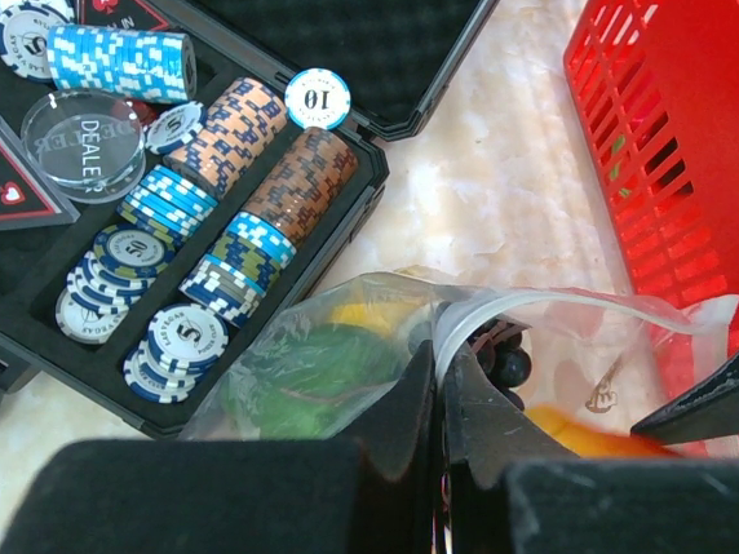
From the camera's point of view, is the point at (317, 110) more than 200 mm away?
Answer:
yes
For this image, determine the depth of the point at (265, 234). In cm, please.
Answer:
Around 31.4 cm.
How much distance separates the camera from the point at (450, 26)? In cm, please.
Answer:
The point at (450, 26) sits about 33.7 cm away.
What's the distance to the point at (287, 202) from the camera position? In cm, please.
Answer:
It's 32.1 cm away.
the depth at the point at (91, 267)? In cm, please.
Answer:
Somewhere near 31.5 cm.
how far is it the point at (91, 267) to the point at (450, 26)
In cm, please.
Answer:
24.6 cm
